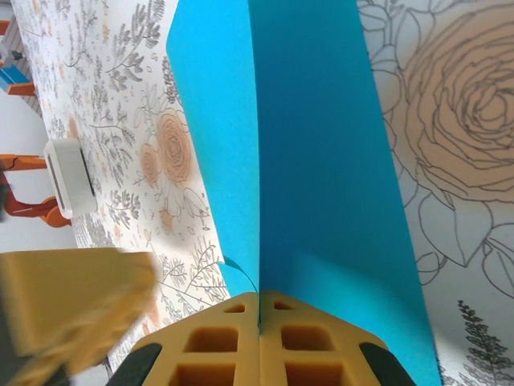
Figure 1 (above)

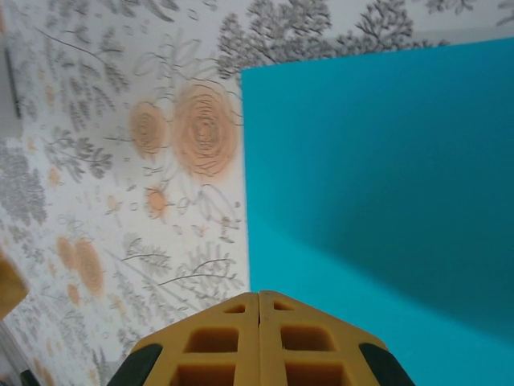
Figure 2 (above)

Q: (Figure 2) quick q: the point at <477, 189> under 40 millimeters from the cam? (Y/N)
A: N
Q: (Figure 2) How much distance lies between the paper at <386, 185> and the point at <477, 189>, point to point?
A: That's roughly 22 millimeters.
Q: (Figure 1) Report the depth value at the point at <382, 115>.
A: About 80 millimeters from the camera.
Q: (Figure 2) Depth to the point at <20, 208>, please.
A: Roughly 327 millimeters from the viewpoint.
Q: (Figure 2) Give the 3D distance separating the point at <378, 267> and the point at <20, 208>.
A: It's about 366 millimeters.
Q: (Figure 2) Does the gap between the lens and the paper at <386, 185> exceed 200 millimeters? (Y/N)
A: N
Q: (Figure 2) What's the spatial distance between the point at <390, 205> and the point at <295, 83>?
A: Roughly 49 millimeters in a straight line.
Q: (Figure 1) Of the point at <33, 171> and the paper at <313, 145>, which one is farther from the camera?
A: The point at <33, 171>, by depth.
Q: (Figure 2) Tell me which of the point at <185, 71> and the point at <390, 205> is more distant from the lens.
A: Farther: the point at <185, 71>
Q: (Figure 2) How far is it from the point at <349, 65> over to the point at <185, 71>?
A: I get 76 millimeters.
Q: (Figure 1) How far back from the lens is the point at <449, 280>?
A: Estimated at 76 millimeters.
